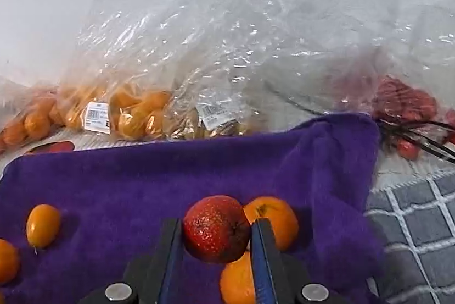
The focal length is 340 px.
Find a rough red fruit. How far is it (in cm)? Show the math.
Position in the image: (214, 224)
Edge pixels: (216, 195), (216, 262)
Size in pixels = 262 - 195 = 67 px
Physical size ≈ 2.3 cm
Depth = focal length · physical size / size in pixels = 340 · 2.3 / 67 = 11.7 cm
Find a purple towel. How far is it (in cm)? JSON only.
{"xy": [114, 196], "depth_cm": 31.7}
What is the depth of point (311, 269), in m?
0.216
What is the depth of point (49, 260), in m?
0.257
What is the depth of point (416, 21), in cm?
35.5
